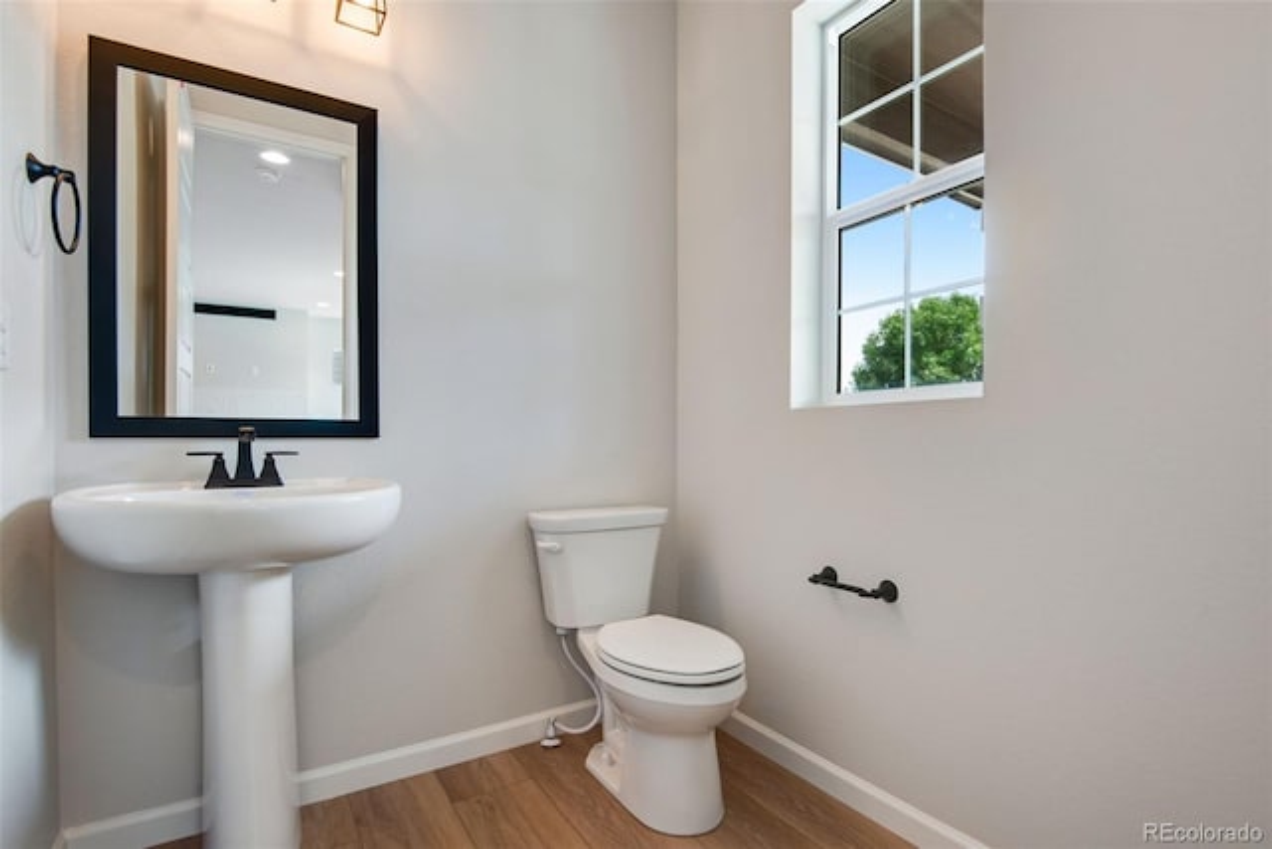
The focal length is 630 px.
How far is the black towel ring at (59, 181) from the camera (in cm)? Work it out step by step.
Endpoints: (27, 153), (74, 253)
True size ≈ 21.9 cm
Apparent size = √((74 - 27)² + (253 - 153)²) = 110 px
Distance from the camera = focal length × true size / apparent size = 630 × 21.9 / 110 = 125.4 cm
